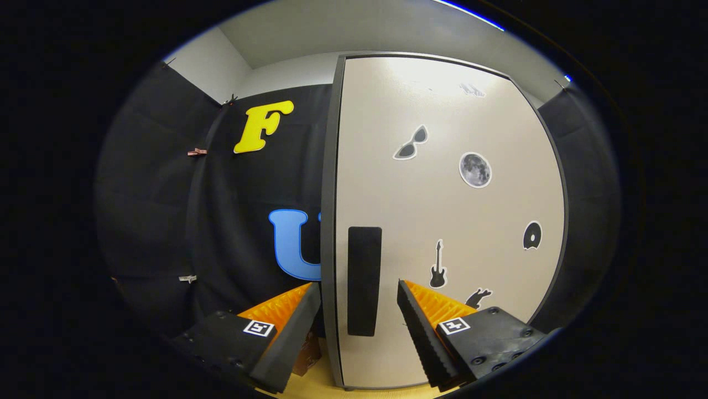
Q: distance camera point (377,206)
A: 18.1 cm
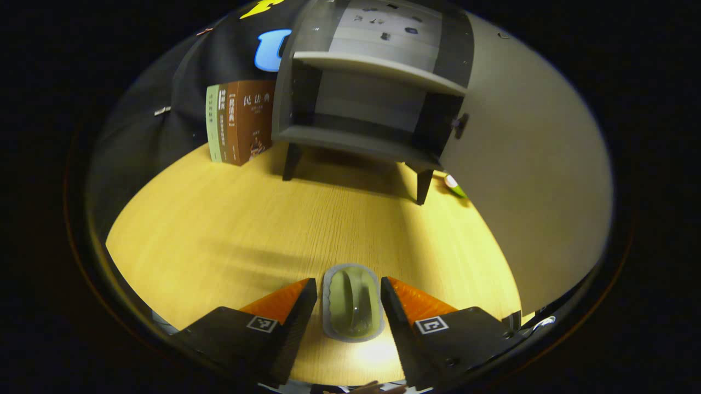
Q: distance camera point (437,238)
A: 32.2 cm
